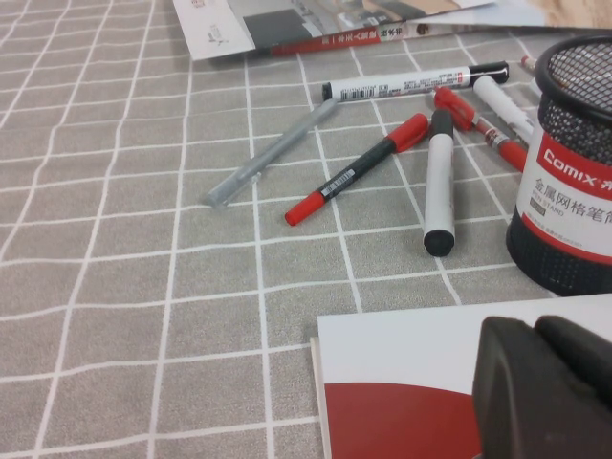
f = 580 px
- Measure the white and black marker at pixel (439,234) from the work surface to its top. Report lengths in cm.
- About 1.5 cm.
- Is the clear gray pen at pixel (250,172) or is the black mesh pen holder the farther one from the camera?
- The clear gray pen.
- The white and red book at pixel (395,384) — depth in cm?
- About 24.8 cm.
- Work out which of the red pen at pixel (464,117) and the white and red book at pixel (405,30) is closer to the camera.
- The red pen.
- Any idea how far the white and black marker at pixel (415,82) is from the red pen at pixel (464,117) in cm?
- About 5.7 cm.
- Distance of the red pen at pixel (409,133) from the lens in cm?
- About 39.5 cm.
